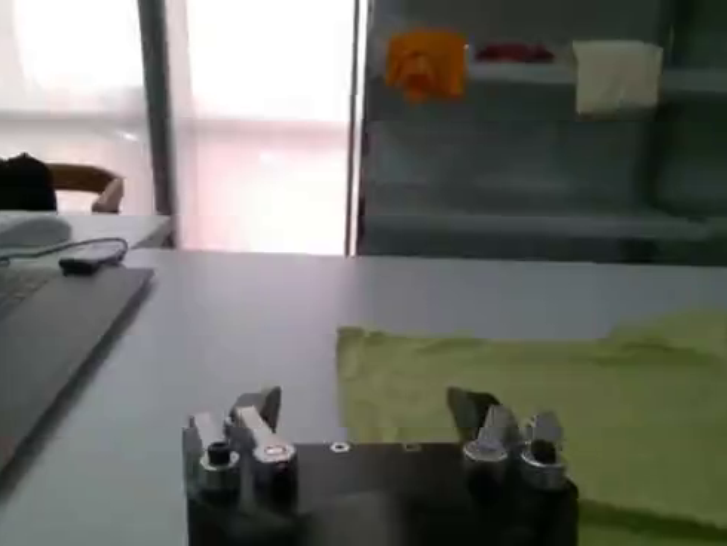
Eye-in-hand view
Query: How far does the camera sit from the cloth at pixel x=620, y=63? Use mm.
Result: 1118 mm
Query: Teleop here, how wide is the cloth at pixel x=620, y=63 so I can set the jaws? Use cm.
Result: 19.3 cm
